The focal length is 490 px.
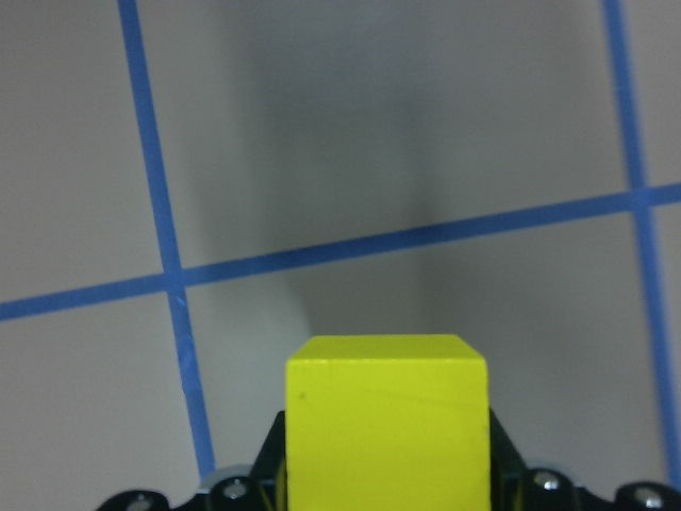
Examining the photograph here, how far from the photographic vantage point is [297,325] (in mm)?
258

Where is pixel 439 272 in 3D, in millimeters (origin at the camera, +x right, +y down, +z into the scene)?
(50, 7, 255)

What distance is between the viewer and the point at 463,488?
0.431ft

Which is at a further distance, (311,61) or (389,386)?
(311,61)

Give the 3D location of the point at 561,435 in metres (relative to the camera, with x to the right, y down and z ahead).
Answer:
(0.113, 0.093, 0.256)

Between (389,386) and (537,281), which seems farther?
(537,281)

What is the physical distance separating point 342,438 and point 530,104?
19.8 centimetres

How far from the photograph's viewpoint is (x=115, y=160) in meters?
0.261

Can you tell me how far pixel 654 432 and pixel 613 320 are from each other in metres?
0.062

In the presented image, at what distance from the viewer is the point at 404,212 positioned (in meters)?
0.255

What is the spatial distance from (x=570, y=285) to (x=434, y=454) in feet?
0.513

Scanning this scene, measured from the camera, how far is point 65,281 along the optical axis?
26.3cm

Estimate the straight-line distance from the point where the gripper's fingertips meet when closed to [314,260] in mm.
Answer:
115

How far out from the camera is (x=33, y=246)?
263 mm

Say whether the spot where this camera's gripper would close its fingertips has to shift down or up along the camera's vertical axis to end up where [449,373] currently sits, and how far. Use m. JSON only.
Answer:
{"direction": "up", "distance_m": 0.026}

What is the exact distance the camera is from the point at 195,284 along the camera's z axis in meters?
0.260

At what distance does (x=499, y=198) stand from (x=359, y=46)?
0.350 ft

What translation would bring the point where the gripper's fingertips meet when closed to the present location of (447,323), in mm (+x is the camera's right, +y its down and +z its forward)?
(42, -23, 96)

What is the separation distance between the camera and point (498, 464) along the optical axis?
126mm

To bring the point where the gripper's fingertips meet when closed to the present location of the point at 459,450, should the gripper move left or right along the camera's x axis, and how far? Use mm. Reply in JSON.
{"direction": "right", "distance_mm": 19}

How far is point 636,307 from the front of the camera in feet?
0.826

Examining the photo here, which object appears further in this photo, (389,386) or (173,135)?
(173,135)

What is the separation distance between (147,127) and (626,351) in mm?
275

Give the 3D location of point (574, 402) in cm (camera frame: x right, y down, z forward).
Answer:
(11.9, 7.5, 25.5)

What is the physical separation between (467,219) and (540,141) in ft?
0.177
